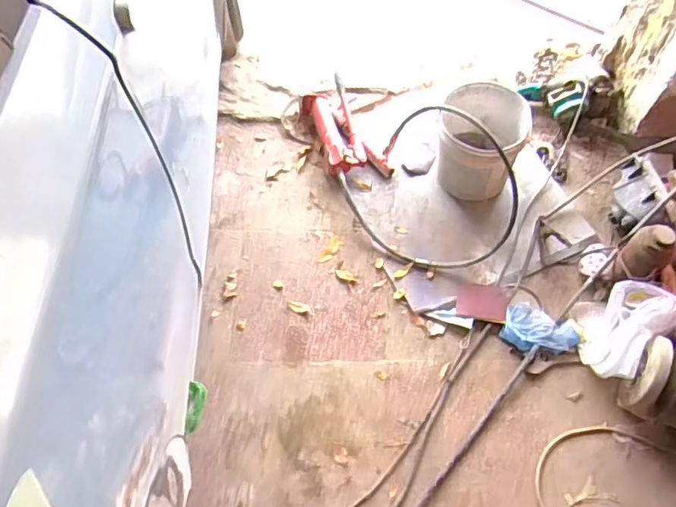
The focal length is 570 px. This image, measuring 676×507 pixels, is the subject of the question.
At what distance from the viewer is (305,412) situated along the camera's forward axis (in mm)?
1424

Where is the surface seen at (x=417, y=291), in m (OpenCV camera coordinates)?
(0.225, 0.108, 1.586)

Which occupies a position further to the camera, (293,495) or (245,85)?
(245,85)

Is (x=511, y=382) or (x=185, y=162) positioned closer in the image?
(x=185, y=162)

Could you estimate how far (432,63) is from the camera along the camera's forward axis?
1983 millimetres

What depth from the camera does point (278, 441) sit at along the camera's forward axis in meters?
1.392

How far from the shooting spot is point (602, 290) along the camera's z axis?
157.1cm

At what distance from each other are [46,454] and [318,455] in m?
0.937

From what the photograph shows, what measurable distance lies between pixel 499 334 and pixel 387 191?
0.557 m

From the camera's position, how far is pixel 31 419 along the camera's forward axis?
1.610ft

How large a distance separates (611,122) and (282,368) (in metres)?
1.363

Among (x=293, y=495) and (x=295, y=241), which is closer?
(x=293, y=495)

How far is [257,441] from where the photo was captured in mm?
1393

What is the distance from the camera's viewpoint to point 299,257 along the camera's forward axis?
1648mm

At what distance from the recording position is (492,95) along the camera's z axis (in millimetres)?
1673

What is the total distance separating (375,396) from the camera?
1444mm

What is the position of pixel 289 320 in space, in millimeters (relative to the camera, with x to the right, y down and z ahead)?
(-129, 181, 1548)

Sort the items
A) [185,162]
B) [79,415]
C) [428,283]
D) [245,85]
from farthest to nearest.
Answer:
[245,85]
[428,283]
[185,162]
[79,415]

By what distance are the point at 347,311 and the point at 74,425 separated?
1039mm

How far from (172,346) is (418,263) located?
2.788 feet

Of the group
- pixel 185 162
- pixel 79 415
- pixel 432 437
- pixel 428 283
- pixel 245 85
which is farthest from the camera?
pixel 245 85

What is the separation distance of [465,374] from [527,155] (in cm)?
75.9

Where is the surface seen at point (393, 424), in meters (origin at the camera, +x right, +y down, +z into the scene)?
(0.139, 0.426, 1.408)
